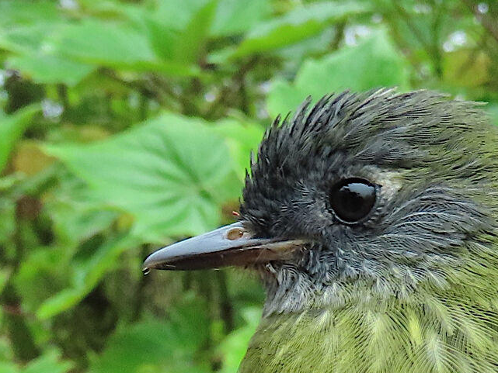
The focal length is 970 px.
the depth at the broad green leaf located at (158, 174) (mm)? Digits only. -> 449
